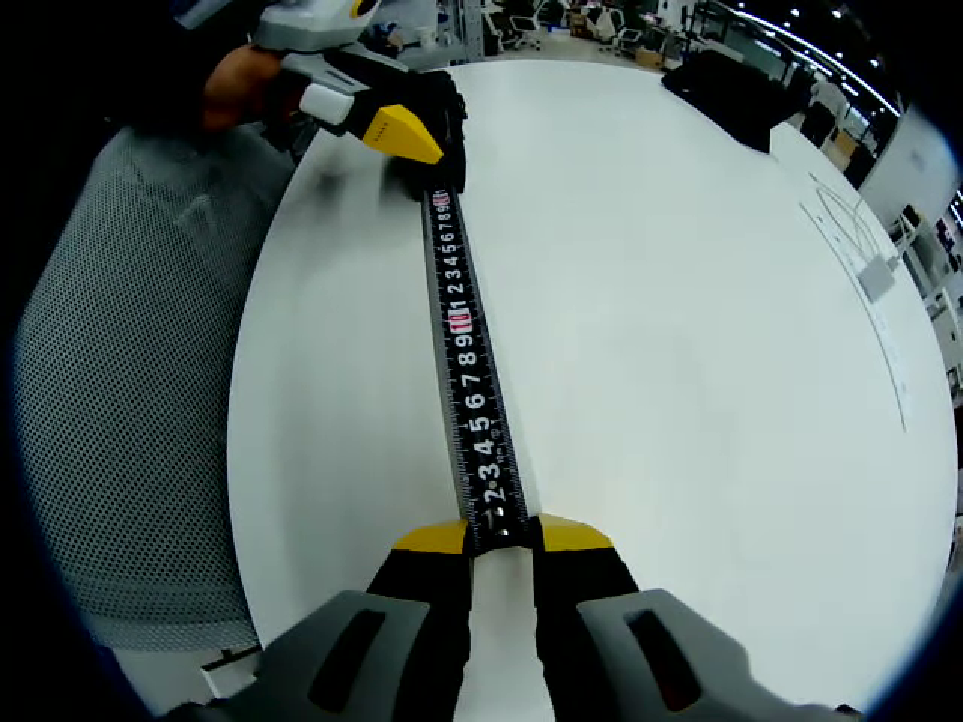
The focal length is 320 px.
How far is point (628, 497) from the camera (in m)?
0.12
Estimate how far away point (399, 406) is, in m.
0.14
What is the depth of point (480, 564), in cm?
11.7
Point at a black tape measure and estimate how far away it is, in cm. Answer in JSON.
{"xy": [479, 436], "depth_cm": 12.8}
